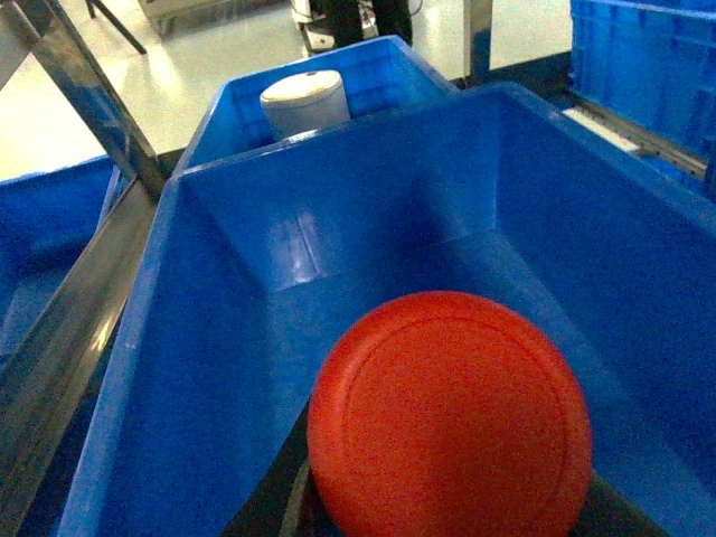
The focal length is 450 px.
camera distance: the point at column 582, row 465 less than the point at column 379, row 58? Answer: Yes
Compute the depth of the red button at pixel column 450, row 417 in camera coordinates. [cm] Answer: The red button at pixel column 450, row 417 sits about 6.1 centimeters away.
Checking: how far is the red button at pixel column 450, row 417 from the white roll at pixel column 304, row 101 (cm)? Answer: About 74.0 centimeters.
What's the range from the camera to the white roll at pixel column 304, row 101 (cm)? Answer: 72.6 centimeters from the camera.
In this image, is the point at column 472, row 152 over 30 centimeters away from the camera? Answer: Yes
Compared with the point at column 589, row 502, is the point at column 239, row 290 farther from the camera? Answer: Yes
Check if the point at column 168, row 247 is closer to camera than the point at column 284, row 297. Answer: Yes
